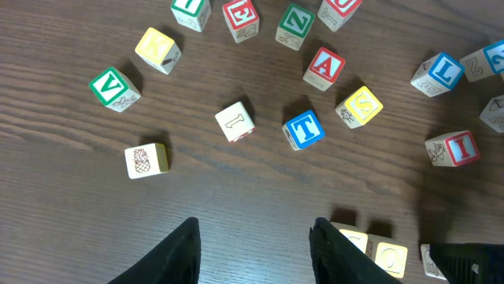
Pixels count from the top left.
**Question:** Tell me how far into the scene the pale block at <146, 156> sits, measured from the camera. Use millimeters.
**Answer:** ~247 millimeters.

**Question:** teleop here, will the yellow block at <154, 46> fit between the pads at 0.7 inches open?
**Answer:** No.

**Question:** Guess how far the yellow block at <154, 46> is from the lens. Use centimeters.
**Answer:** ~26 centimeters.

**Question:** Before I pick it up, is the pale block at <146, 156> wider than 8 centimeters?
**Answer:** No.

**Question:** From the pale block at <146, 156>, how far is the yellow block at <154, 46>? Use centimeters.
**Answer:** ~11 centimeters.

